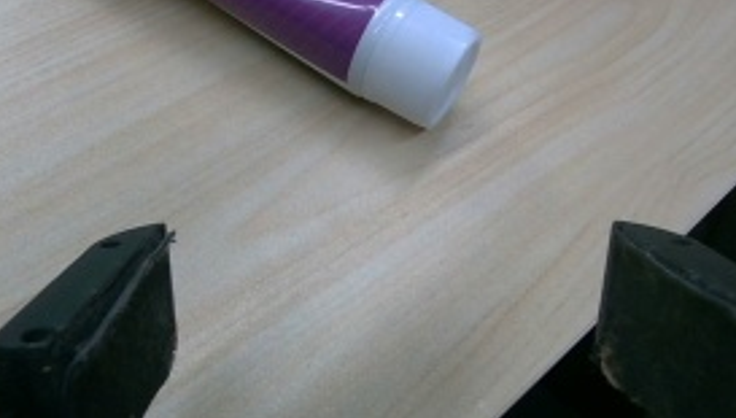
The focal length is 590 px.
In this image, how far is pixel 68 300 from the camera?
69 millimetres

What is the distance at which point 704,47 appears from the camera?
194 millimetres

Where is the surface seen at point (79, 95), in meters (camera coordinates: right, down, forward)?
(-0.075, -0.029, 0.149)

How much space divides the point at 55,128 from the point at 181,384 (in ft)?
0.242

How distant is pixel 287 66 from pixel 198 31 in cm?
2.8

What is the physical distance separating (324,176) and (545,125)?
0.216 ft

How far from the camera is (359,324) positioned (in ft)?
0.421

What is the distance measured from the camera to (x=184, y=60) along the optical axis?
0.160 meters

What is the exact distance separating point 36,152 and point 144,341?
0.266 feet

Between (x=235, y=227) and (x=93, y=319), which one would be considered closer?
(x=93, y=319)

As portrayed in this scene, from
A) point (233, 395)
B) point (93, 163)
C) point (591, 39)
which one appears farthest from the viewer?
point (591, 39)

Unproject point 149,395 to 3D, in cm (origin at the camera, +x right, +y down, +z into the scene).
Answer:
(-3.2, 2.8, 8.5)

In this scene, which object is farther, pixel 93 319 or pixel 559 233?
pixel 559 233

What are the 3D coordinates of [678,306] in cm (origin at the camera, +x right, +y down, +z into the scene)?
(4.0, 1.3, 7.7)

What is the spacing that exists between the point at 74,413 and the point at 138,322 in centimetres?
2.0

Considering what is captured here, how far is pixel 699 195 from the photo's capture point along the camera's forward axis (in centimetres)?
16.2

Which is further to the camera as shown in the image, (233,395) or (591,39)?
(591,39)

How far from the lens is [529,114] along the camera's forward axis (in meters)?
0.168

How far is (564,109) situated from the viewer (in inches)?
6.73

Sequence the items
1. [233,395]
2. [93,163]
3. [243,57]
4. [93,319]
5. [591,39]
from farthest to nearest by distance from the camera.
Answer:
[591,39], [243,57], [93,163], [233,395], [93,319]

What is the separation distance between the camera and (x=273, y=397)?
0.118m

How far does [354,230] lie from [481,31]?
0.083 m

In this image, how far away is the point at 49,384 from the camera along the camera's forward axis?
5.9cm
